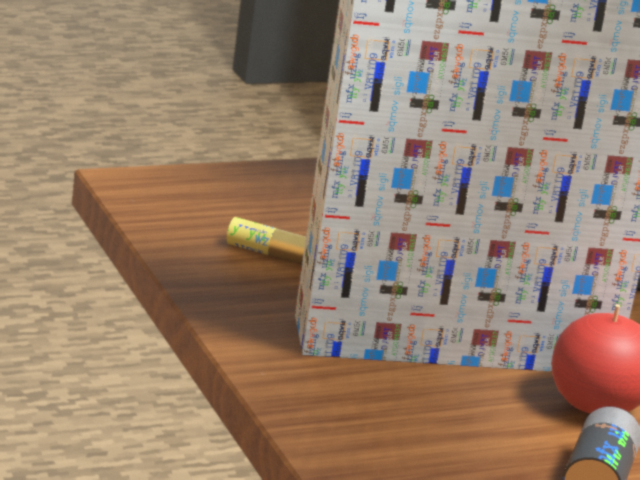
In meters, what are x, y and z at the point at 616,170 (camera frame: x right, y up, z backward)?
(0.173, 0.040, -1.178)

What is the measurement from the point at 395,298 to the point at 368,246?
0.039m

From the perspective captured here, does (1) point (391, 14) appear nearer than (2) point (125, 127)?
Yes

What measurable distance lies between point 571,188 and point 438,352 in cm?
13.0

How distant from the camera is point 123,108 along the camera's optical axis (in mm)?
3760

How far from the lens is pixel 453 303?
3.954 feet

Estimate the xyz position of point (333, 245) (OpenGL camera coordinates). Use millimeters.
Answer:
(8, -3, -1180)

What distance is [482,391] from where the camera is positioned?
47.25 inches

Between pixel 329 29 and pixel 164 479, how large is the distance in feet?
5.034

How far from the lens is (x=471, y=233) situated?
1186 mm

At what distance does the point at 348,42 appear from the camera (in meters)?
1.126

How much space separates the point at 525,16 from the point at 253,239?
0.910 feet

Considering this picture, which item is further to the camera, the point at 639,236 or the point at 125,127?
the point at 125,127

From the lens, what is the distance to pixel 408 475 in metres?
1.104

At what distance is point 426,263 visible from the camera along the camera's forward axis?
119.2 centimetres

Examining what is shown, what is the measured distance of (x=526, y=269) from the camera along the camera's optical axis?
1.200m

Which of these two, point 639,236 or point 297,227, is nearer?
point 639,236
